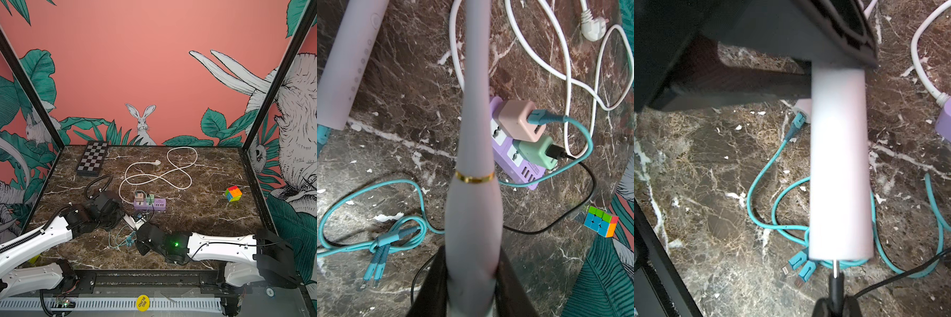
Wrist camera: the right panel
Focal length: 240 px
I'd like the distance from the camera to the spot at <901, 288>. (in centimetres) That's 18.0 cm.
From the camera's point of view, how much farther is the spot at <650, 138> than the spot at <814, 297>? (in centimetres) 12.5 cm more distance.
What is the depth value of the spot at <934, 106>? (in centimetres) Roughly 23.4 cm.
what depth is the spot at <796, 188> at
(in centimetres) I'd say 24.3 cm.
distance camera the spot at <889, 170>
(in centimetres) The depth is 22.2 cm.
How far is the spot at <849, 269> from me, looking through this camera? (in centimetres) Close to 19.8 cm.
